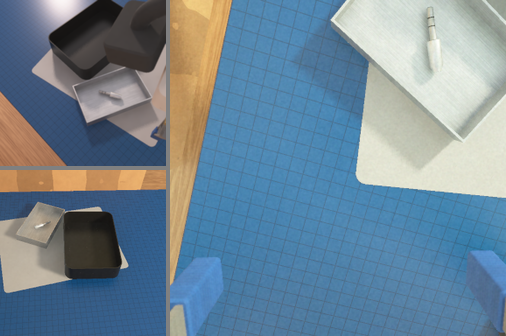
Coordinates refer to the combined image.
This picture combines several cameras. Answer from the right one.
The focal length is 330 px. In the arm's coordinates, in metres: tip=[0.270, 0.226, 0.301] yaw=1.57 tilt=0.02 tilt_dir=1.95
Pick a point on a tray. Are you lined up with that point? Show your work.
Tray: at (467, 54)
Where the gripper would land: (338, 149)
Gap right in the picture ≈ 0.128 m
Gap up in the picture ≈ 0.091 m
Picture right, in the arm's axes = (cos(yaw), sin(yaw)) = (cos(1.57), sin(1.57)) = (0.001, 1.000)
Picture up, in the arm's axes = (-sin(yaw), cos(yaw)) = (-1.000, 0.001)
Move = gap right × picture right + gap up × picture up = 0.128 × (0.001, 1.000) + 0.091 × (-1.000, 0.001) = (-0.091, 0.128) m
Target = tip + move = (0.270, 0.226) + (-0.091, 0.128) = (0.179, 0.354) m
Distance to move = √((-0.091)² + 0.128²) = 0.157 m
Lined up (within 0.02 m)? 0.157 ≥ 0.02, so no
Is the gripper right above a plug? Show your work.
Plug: at (433, 44)
Where the gripper would land: (338, 149)
Gap right in the picture ≈ 0.091 m
Gap up in the picture ≈ 0.099 m
Picture right, in the arm's axes = (cos(yaw), sin(yaw)) = (cos(1.57), sin(1.57)) = (0.001, 1.000)
Picture up, in the arm's axes = (-sin(yaw), cos(yaw)) = (-1.000, 0.001)
Move = gap right × picture right + gap up × picture up = 0.091 × (0.001, 1.000) + 0.099 × (-1.000, 0.001) = (-0.099, 0.091) m
Target = tip + move = (0.270, 0.226) + (-0.099, 0.091) = (0.171, 0.317) m
Distance to move = √((-0.099)² + 0.091²) = 0.134 m
Lined up (within 0.02 m)? 0.134 ≥ 0.02, so no
